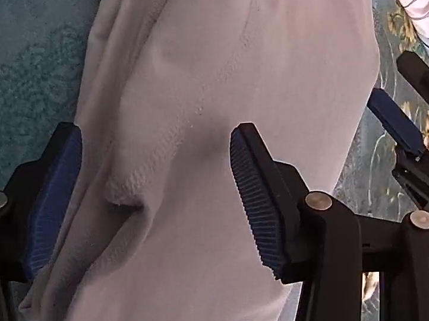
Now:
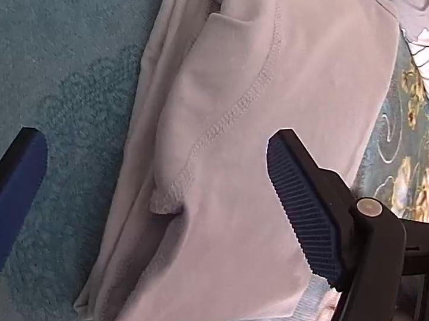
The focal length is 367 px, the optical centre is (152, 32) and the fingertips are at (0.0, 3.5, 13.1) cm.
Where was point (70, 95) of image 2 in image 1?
[1, 90]
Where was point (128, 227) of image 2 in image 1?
[76, 222]
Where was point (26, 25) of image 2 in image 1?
out of view
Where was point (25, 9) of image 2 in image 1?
out of view
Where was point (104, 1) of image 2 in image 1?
out of view
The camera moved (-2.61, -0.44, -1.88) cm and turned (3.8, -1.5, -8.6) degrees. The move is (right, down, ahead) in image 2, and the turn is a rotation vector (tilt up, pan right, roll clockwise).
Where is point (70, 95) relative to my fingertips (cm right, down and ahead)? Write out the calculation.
Same point in image 1: (1, 90)
Lens distortion: too large to triangulate
Depth ≈ 16.4 cm
Right of the camera ≈ -3.8 cm
Down from the camera ≈ 2.9 cm
From the fingertips = (right, down, depth) - fingertips = (-3.8, 2.9, 16.4) - (0.0, 3.5, 13.1) = (-3.8, -0.6, 3.3) cm
If I closed now, would that point be between the fingertips? no
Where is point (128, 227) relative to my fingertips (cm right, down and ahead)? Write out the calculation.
Same point in image 1: (76, 222)
Lens distortion: too large to triangulate
Depth ≈ 16.0 cm
Right of the camera ≈ -1.2 cm
Down from the camera ≈ 9.5 cm
From the fingertips = (right, down, depth) - fingertips = (-1.2, 9.5, 16.0) - (0.0, 3.5, 13.1) = (-1.2, 6.0, 2.9) cm
If I closed now, would that point be between the fingertips? no
